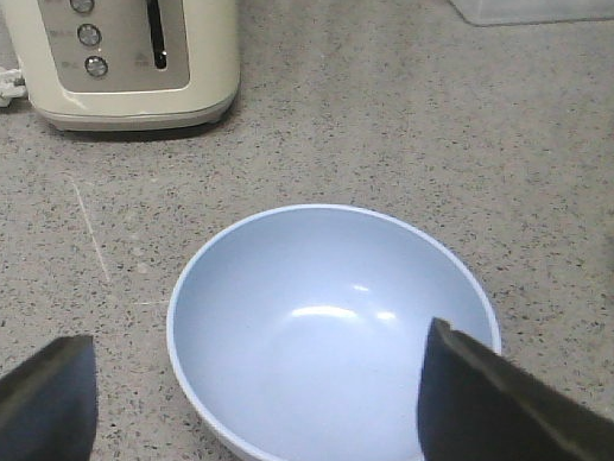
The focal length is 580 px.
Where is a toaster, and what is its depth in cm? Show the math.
Location: (130, 46)
Endpoints: (16, 53), (238, 53)
Size in pixels = 238 − 16 = 222 px
Actual size ≈ 14.3 cm
Depth = focal length × actual size ÷ size in pixels = 580 × 14.3 ÷ 222 = 37.4 cm
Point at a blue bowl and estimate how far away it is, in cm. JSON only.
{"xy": [330, 339], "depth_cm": 29.1}
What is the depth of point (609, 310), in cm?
31.0
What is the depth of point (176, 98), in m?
0.391
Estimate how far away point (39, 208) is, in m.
0.371
